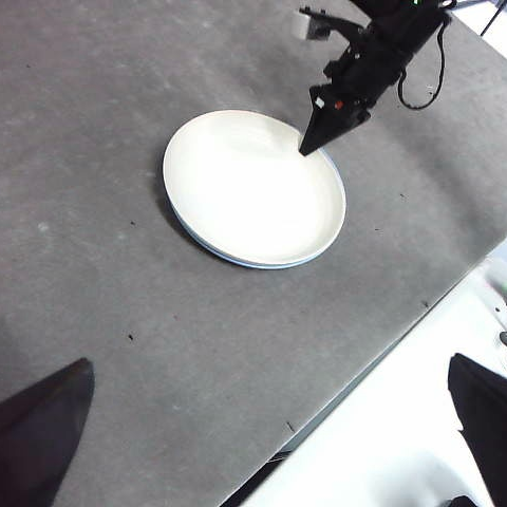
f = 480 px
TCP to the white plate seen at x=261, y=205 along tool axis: 16 in
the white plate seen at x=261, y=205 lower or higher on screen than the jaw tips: Higher
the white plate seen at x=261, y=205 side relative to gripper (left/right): Left
